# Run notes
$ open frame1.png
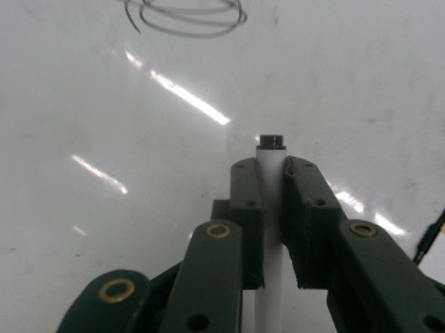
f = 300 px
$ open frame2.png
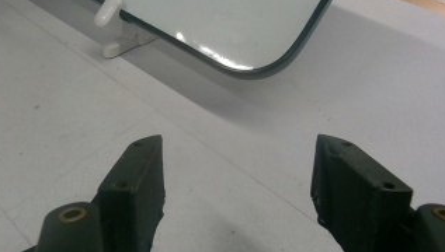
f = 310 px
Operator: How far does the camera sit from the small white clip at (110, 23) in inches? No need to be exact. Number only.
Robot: 8
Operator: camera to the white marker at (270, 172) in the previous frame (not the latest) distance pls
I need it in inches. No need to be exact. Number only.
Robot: 4
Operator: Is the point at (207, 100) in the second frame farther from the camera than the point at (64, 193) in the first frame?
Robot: yes
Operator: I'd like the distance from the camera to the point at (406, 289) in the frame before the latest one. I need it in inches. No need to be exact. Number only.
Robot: 2
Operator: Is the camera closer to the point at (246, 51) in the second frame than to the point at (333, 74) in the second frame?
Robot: yes
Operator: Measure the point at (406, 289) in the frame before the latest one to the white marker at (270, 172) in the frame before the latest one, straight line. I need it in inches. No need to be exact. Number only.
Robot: 2
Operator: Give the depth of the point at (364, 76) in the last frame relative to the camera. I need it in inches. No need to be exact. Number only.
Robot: 9
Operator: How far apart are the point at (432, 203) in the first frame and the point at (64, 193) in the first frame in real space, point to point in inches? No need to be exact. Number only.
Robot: 6
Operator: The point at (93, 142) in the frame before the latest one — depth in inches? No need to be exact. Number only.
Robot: 5
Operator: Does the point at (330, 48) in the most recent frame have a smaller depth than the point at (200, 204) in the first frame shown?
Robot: no
